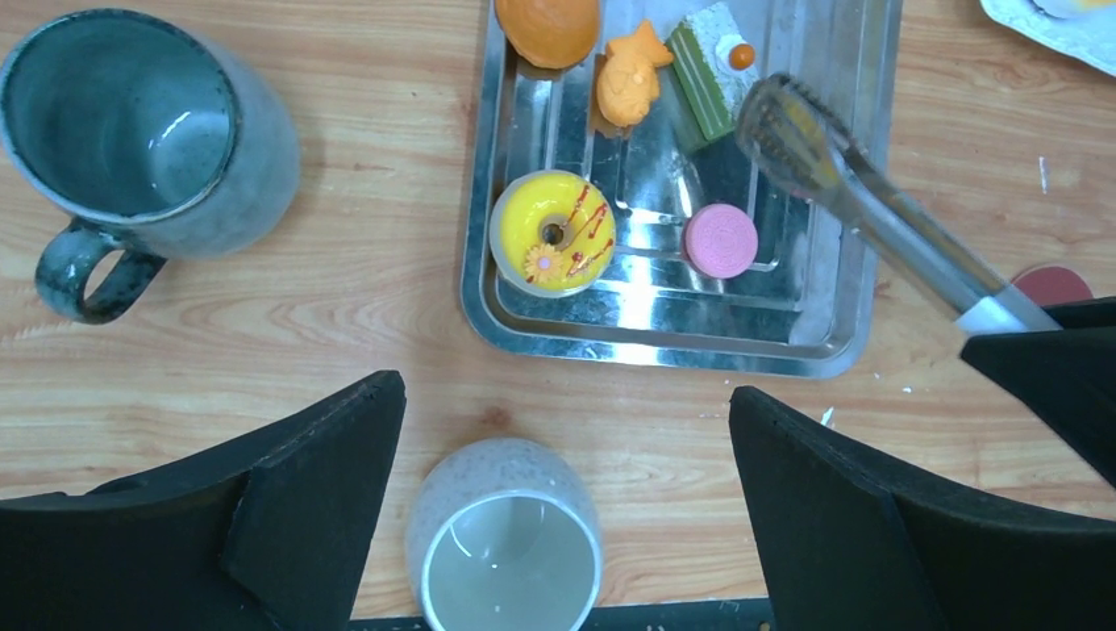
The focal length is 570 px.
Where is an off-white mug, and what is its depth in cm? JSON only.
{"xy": [506, 558], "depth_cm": 31.7}
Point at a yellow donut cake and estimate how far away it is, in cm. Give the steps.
Pixel: (552, 233)
Edge pixels: (490, 233), (615, 233)
Span in pixels = 615 - 490 = 125 px
Actual span ≈ 6.7 cm
Distance from the camera = focal length × actual span / span in pixels = 570 × 6.7 / 125 = 30.6 cm
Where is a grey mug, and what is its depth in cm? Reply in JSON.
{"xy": [149, 134], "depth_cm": 27.9}
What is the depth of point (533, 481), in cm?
25.1
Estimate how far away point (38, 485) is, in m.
0.282
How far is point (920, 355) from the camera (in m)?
0.384
